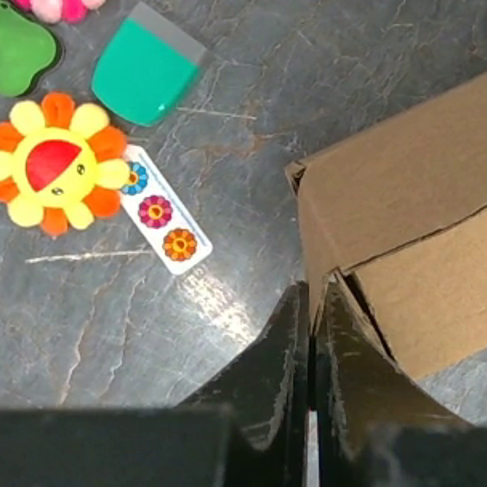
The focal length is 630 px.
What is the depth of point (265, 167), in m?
0.334
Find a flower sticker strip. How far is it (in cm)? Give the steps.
Location: (157, 210)
Edge pixels: (136, 224), (175, 195)
Size in pixels = sqrt((175 - 136)**2 + (224 - 195)**2) = 49 px
True size ~ 2.5 cm
Depth = focal length * true size / size in pixels = 630 * 2.5 / 49 = 32.1 cm
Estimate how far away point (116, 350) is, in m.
0.337
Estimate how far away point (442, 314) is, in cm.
14.3
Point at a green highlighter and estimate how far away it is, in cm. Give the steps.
Location: (149, 64)
Edge pixels: (114, 113), (176, 27)
Size in pixels = sqrt((176 - 114)**2 + (113 - 27)**2) = 106 px
True size ~ 5.2 cm
Depth = focal length * true size / size in pixels = 630 * 5.2 / 106 = 30.9 cm
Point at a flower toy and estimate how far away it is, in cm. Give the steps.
Location: (58, 169)
Edge pixels: (34, 224), (76, 106)
Size in pixels = sqrt((76 - 34)**2 + (224 - 106)**2) = 125 px
True size ~ 6.3 cm
Depth = focal length * true size / size in pixels = 630 * 6.3 / 125 = 31.8 cm
